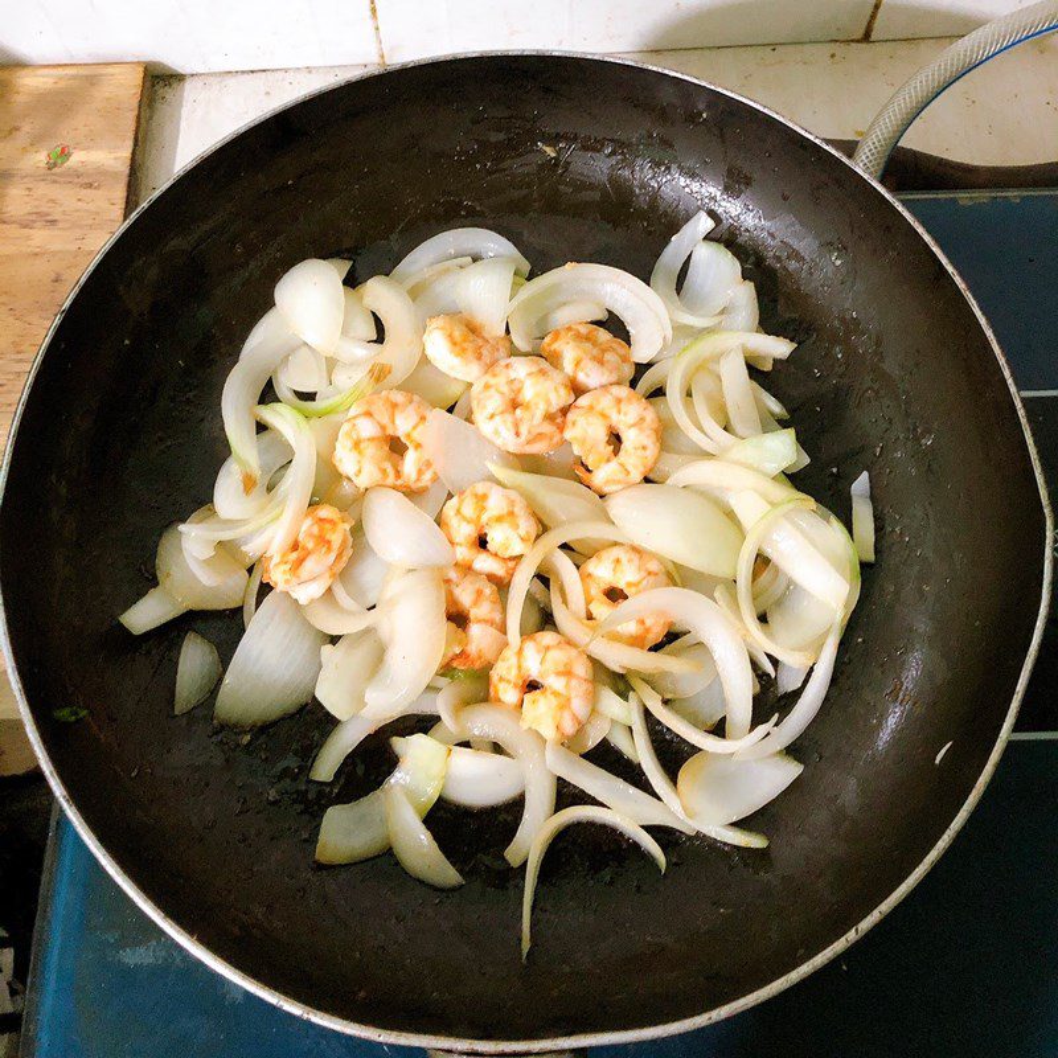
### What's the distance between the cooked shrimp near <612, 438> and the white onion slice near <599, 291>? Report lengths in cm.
5.3 cm.

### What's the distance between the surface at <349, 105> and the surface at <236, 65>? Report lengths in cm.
11.9 cm.

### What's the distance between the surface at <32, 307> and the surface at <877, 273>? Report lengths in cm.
28.3 cm.

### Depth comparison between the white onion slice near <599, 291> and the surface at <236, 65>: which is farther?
The surface at <236, 65>.

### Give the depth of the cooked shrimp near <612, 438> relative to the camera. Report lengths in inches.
16.0 in.

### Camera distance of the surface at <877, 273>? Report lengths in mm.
421 mm.

